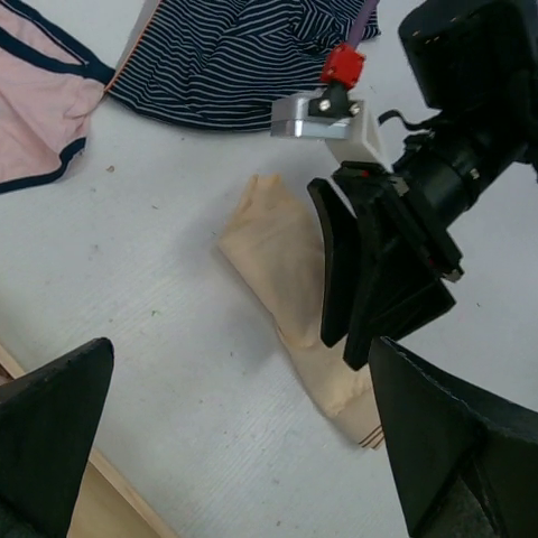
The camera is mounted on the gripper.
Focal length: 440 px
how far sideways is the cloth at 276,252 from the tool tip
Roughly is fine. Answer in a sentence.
Laterally, the cloth at 276,252 lies away from the gripper tips by 2 cm to the right.

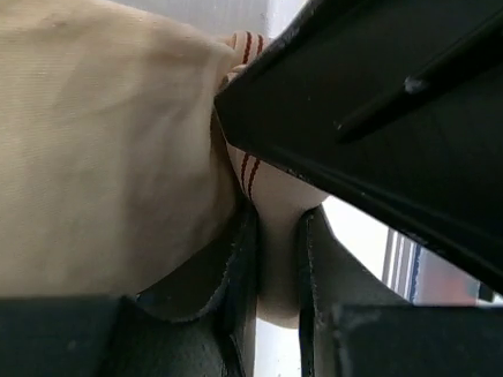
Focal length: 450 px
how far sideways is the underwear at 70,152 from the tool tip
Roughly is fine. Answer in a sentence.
Laterally, the underwear at 70,152 lies away from the gripper tips by 5 cm to the left.

